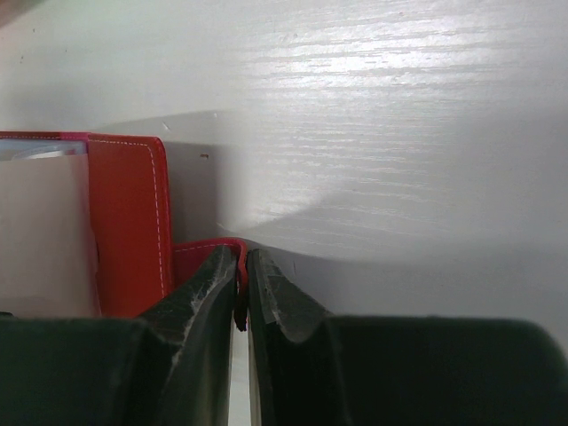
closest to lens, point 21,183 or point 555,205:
Point 555,205.
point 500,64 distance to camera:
4.3 in.
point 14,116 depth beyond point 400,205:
2.9 in.
